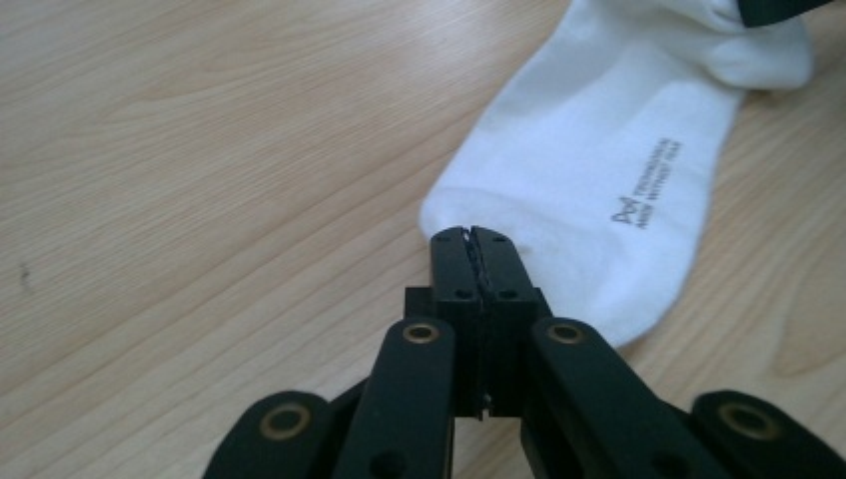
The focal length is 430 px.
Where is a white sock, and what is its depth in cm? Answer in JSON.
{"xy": [579, 172], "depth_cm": 14.1}
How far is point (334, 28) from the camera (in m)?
0.208
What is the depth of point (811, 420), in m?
0.113
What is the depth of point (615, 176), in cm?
13.7
